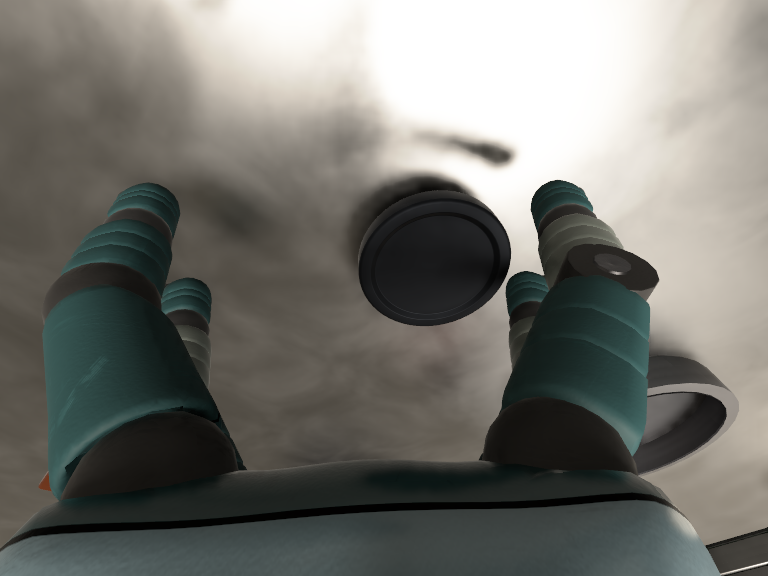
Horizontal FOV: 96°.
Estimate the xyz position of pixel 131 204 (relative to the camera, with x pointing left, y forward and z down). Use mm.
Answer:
(69, 95, -23)

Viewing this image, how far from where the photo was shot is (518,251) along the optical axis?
0.167 m

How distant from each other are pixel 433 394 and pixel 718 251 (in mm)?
173

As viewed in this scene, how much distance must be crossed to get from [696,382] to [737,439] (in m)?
0.188

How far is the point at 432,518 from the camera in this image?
3.2 centimetres

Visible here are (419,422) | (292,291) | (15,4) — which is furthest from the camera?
(419,422)

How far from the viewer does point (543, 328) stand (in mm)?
62

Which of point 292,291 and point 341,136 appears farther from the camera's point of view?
point 292,291

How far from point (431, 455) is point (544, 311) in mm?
254

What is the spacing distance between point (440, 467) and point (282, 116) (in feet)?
0.406

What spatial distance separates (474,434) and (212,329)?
0.204 m

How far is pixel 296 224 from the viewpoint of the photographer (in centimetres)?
14.9

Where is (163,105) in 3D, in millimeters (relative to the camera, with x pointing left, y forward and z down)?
(75, 118, -62)

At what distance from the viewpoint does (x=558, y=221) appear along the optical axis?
0.306 feet

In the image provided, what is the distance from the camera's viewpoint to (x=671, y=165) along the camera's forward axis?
5.74 inches

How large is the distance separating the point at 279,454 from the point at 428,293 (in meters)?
0.194

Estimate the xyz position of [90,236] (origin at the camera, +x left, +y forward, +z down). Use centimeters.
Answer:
(6.9, 8.1, -1.2)

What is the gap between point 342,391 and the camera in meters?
0.223

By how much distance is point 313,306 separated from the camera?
0.583 ft

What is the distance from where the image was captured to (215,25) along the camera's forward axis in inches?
4.18

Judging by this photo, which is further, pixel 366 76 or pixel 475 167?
pixel 475 167

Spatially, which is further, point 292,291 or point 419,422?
point 419,422

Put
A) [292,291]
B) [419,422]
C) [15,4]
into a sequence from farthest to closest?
[419,422]
[292,291]
[15,4]
